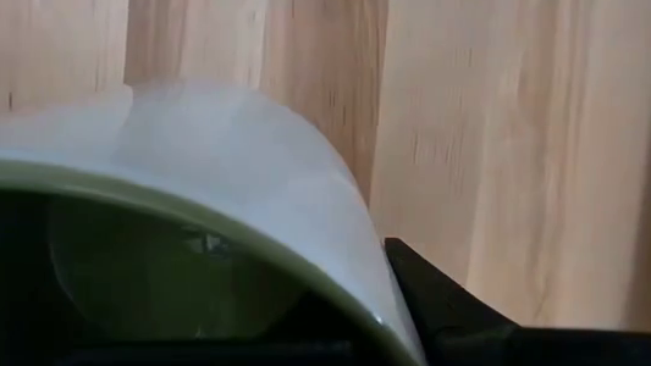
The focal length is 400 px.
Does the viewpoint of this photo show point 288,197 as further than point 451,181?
No

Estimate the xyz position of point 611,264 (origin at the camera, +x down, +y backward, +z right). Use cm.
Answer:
(3.6, -16.8, 12.5)

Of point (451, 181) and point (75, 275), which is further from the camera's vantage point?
point (451, 181)

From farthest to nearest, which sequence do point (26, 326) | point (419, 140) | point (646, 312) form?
1. point (646, 312)
2. point (419, 140)
3. point (26, 326)

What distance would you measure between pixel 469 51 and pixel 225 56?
0.299 ft

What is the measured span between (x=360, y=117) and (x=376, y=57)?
0.02 meters

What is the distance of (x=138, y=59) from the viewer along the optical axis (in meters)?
0.13

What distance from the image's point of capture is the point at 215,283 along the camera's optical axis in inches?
5.13

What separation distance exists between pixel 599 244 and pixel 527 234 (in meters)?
0.04

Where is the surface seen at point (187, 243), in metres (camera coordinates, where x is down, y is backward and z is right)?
(0.020, -0.129, -0.045)

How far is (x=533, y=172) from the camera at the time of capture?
159mm

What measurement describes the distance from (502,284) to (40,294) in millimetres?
163

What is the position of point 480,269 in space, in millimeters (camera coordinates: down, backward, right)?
(35, -157, 63)

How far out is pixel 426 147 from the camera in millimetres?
150

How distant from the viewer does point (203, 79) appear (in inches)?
5.32

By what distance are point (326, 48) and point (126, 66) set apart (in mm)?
67

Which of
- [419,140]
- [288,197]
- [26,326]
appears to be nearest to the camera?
[288,197]

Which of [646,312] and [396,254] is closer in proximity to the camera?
[396,254]

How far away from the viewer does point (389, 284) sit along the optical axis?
0.245 feet

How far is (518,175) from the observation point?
0.517 feet

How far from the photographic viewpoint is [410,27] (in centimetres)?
14.7

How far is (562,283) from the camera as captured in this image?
6.46 inches

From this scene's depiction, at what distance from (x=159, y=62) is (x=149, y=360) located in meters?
0.12
